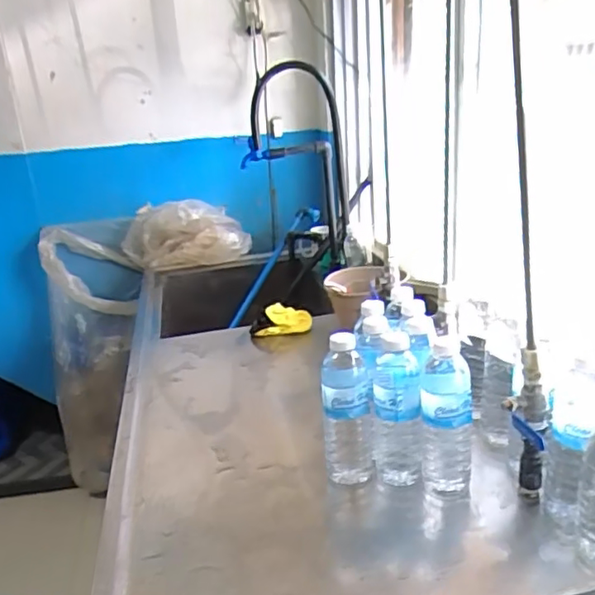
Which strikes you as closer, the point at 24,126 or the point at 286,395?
the point at 286,395

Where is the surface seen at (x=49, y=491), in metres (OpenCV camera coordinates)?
(-0.876, 0.684, 2.106)

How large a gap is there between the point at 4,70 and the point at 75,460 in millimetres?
1270

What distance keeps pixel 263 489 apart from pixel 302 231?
1.060 m

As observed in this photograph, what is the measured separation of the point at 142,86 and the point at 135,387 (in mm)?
1032

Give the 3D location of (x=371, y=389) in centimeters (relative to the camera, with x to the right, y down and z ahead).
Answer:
(9.7, 12.1, 78.3)

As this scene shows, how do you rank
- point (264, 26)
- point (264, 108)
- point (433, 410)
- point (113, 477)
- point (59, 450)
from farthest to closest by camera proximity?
point (59, 450) > point (264, 108) > point (264, 26) > point (113, 477) > point (433, 410)

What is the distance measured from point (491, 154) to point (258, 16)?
2.286 ft

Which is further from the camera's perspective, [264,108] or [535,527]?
[264,108]

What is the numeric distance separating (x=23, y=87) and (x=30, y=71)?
0.175ft

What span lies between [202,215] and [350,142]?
68.1 cm

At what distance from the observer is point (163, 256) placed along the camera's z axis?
6.027ft

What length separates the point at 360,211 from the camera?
171.7 centimetres

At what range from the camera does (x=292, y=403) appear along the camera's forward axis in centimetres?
102.5

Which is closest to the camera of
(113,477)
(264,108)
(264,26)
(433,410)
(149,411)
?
(433,410)

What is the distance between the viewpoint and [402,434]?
80.0 cm

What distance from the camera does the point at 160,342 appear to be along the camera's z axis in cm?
128.1

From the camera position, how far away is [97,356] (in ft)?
6.090

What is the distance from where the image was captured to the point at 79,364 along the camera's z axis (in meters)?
1.870

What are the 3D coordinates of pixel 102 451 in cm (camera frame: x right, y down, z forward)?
(-63.9, 50.6, 195.8)

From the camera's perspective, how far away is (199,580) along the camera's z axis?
671 mm

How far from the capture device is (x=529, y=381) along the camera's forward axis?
68.8 centimetres

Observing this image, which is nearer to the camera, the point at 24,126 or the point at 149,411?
the point at 149,411
